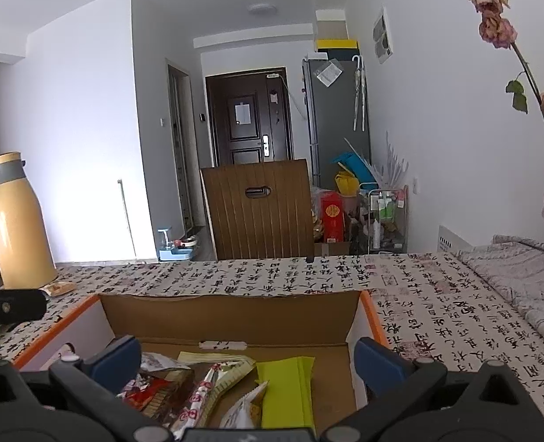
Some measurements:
1. How much distance lies between the surface at <176, 253> and the long striped stick located at <213, 389>, point to point?
approx. 270.8 centimeters
2. How much distance lies between the green packet located at <285, 389> and the red wrapper located at <156, 387>, point to point?
approx. 12.9 centimeters
3. How much distance lies between the surface at <148, 258> and the surface at <156, 270>, point to point?
approx. 237.9 centimeters
4. How much distance lies between the surface at <153, 43> and the surface at <437, 104>, point to point?
approx. 275.1 centimeters
5. How much distance lies between the surface at <406, 224> and the surface at <48, 364>, point to point?
approx. 201.9 centimeters
6. So how far away from us is the long striped stick located at <213, 389> in this picture?
approx. 25.9 centimeters
7. What is the distance between the camera and the red wrapper located at <156, 387>?
approx. 26.5 centimeters
8. Of the green packet located at <285, 389> and the surface at <148, 258>, is the latter farther from the camera?
yes
